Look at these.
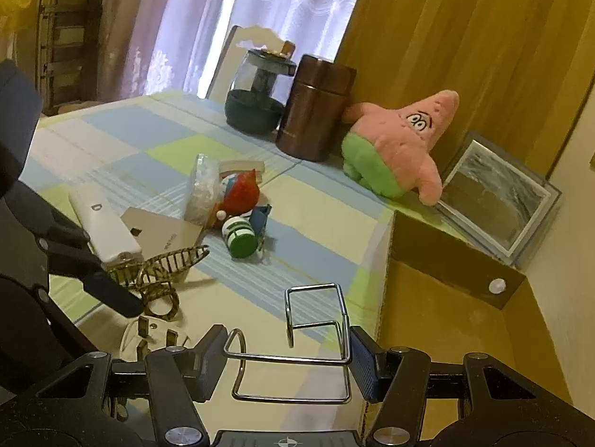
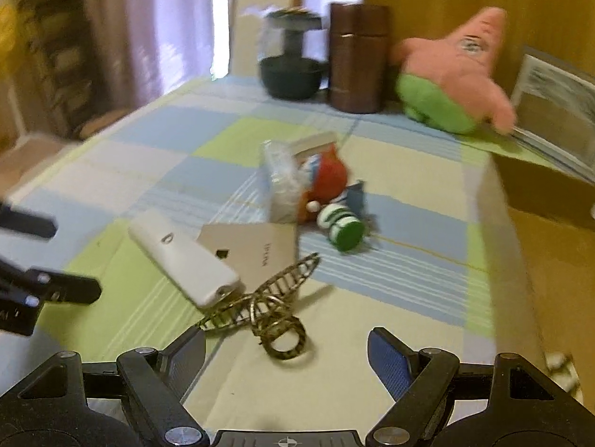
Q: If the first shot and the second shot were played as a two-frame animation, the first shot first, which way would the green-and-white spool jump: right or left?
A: right
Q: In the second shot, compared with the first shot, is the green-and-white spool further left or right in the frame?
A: right
